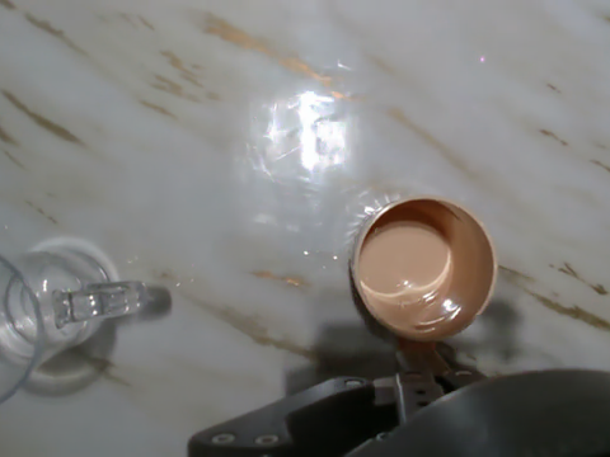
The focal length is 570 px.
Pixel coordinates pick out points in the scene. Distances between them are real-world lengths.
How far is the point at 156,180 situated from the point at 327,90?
144 millimetres

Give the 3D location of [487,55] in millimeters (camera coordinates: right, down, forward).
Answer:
(136, -129, 425)

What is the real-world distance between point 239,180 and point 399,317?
0.509 ft

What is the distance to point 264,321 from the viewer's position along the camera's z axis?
0.433m

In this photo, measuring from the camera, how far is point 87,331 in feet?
1.409

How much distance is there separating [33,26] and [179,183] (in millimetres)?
159

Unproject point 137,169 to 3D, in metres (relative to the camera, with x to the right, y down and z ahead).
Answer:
(-0.125, -0.044, 0.434)

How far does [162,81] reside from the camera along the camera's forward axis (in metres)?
0.433

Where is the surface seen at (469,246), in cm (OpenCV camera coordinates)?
(10.7, 1.2, 37.1)

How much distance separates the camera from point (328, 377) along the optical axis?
0.432 metres

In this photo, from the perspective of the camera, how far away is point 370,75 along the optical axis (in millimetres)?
428

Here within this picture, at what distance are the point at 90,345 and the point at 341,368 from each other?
0.188 m

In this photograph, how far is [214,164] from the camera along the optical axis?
1.418 ft

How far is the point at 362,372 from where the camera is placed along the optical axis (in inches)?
16.99

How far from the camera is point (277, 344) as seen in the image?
43.3 cm

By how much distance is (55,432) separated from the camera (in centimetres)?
43.6

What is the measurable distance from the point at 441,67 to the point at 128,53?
0.233m

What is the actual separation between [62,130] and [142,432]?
0.233 m
